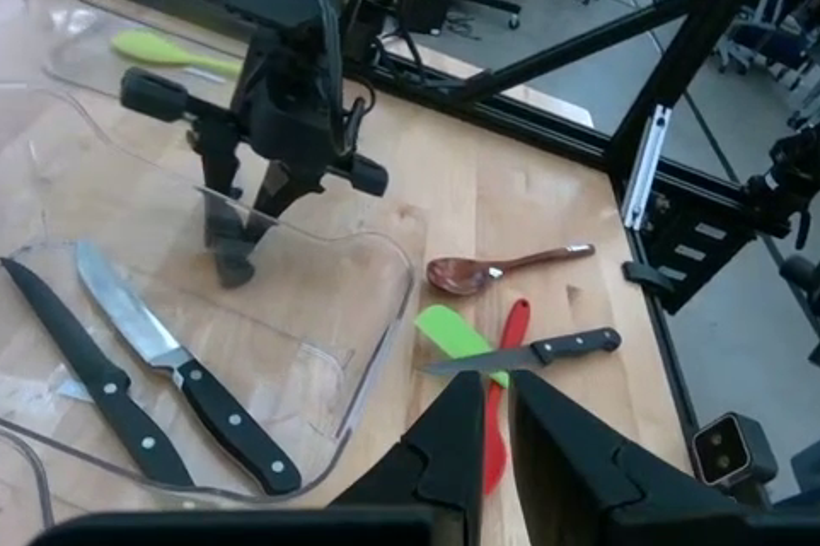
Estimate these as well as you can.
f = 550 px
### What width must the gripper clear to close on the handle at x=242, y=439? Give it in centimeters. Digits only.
2

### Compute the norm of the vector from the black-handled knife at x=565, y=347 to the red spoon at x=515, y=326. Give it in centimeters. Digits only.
4

